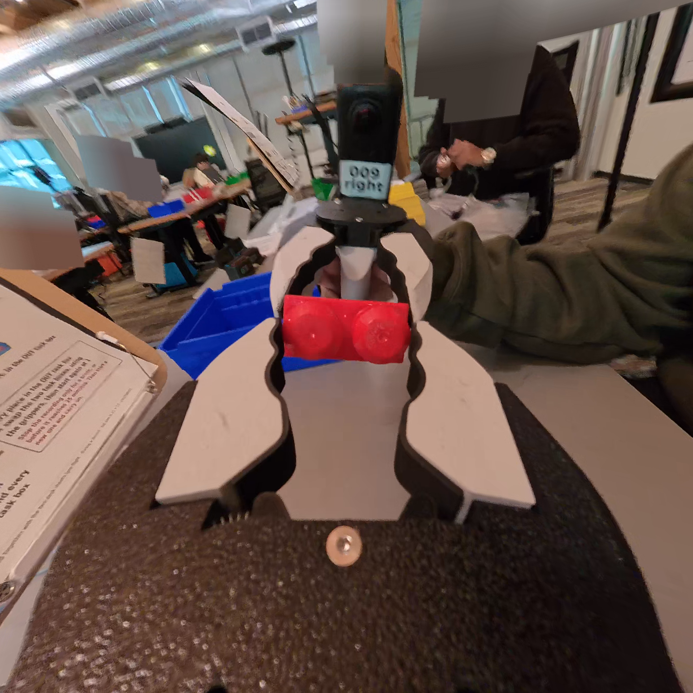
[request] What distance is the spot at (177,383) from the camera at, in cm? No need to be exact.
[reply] The camera is separated from the spot at (177,383) by 53 cm.
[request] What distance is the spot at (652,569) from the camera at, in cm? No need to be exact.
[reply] The camera is separated from the spot at (652,569) by 20 cm.
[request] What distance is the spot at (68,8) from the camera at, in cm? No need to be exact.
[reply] The camera is separated from the spot at (68,8) by 401 cm.
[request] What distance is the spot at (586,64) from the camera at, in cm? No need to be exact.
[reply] The camera is separated from the spot at (586,64) by 273 cm.
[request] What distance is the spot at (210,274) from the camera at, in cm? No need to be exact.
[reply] The camera is separated from the spot at (210,274) by 352 cm.
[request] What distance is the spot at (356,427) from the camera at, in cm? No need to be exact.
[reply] The camera is separated from the spot at (356,427) by 36 cm.
